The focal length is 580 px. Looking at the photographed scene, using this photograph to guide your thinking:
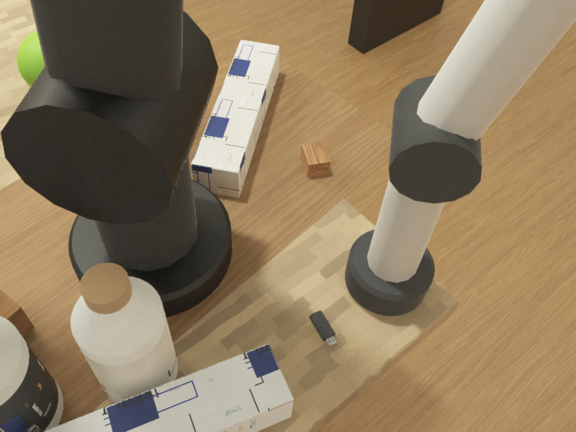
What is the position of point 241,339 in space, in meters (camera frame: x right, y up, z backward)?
(-0.040, -0.106, -0.494)

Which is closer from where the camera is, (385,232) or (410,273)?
(385,232)

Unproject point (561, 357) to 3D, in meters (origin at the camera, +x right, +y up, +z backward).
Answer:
(0.575, -0.298, -1.217)

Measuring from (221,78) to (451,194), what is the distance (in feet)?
1.297

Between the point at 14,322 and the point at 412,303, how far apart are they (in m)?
0.330

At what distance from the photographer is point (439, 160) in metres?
0.359

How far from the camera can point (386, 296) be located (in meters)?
0.488

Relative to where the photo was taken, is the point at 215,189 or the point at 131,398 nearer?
the point at 131,398

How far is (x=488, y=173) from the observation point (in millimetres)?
1524

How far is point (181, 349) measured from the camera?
0.486 meters

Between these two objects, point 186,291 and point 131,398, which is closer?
point 131,398

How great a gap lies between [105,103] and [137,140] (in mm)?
27

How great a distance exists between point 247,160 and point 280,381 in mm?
246

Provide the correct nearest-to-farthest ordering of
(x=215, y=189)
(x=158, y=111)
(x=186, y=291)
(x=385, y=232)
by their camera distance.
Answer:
(x=158, y=111)
(x=385, y=232)
(x=186, y=291)
(x=215, y=189)

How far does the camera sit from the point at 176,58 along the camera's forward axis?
349mm

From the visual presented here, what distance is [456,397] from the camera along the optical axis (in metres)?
1.154

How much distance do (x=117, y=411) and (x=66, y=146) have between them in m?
0.192

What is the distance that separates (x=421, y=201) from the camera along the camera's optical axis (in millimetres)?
407

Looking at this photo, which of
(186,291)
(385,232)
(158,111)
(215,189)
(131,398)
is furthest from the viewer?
(215,189)

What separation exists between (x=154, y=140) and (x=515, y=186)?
4.389 feet

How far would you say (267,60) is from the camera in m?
0.658

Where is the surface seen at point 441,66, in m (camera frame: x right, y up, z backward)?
(0.472, 0.461, -1.783)

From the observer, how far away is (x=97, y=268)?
0.367 meters
